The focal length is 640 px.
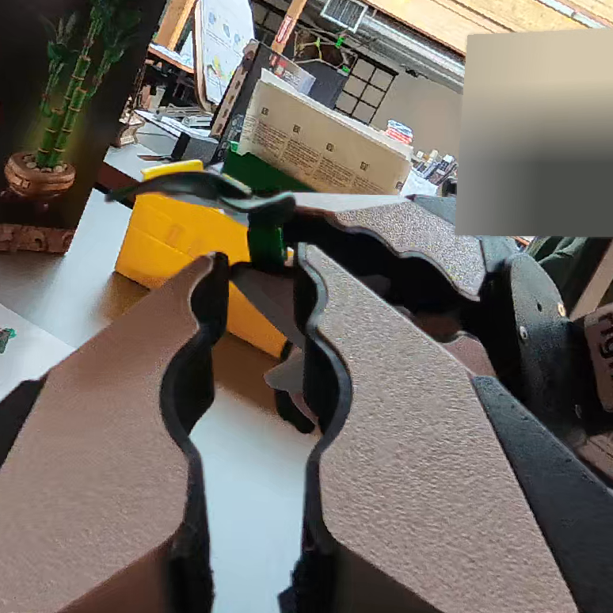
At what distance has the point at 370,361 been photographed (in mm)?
99

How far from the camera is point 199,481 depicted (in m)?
0.078

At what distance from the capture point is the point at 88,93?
1.671ft

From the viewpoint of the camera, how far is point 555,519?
0.075 meters

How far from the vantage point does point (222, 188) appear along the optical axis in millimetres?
138

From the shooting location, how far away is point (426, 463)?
82 millimetres

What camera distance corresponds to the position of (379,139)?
87.3 cm

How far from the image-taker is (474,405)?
0.091 m
